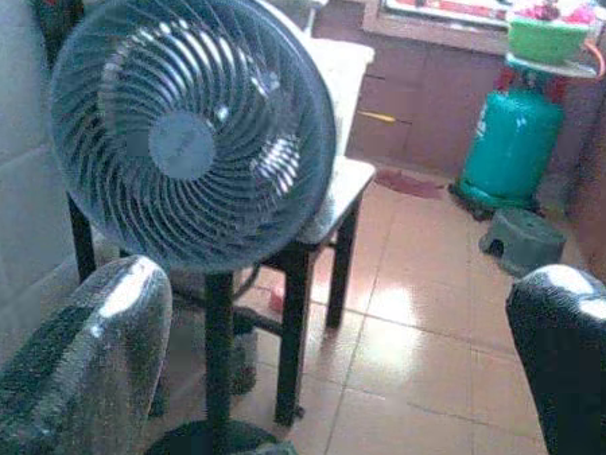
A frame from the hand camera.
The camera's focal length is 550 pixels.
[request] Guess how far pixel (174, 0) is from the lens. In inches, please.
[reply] 17.0
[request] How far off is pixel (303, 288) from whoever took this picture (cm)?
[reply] 87.0
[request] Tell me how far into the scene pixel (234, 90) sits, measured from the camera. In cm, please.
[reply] 44.6
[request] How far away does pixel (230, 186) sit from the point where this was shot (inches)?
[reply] 18.5
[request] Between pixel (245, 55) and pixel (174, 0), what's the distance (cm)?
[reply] 6.9
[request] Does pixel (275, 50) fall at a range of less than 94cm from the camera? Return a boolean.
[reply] true
